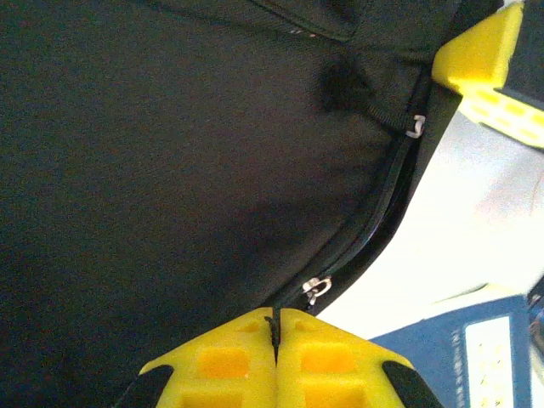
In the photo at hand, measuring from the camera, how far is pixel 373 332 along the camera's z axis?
206mm

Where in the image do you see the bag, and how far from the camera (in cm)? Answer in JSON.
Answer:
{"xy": [170, 170], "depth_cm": 15.6}

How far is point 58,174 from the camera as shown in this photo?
14.3cm

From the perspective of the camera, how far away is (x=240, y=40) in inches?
6.36

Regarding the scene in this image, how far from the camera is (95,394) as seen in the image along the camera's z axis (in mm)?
153

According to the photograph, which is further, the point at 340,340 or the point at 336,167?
the point at 336,167

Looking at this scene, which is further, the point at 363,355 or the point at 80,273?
the point at 80,273

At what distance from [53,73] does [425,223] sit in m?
0.216

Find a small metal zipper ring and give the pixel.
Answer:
(316, 288)

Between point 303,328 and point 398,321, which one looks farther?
point 398,321

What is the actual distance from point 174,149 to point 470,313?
0.207 m

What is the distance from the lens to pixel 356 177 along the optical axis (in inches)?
7.03

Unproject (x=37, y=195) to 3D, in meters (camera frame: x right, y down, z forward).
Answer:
(-0.100, -0.003, 0.141)

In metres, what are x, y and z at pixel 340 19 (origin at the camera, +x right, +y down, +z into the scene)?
(0.034, -0.093, 0.168)

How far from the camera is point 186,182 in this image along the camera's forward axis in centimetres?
15.8

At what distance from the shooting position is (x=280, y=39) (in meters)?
0.167

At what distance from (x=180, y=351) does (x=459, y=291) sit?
21.9 centimetres

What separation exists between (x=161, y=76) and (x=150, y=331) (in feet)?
0.393

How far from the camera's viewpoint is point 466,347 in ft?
0.711
